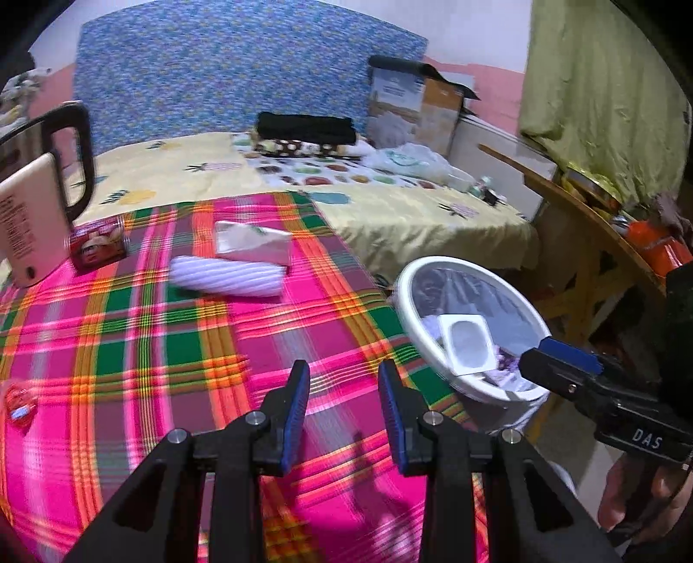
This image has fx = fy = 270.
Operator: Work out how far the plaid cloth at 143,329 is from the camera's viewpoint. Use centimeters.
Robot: 19.1 cm
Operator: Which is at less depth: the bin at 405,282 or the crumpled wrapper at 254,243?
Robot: the crumpled wrapper
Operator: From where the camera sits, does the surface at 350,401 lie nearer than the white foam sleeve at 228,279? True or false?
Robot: true
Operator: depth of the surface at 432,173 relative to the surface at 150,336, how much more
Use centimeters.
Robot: 79.0 cm
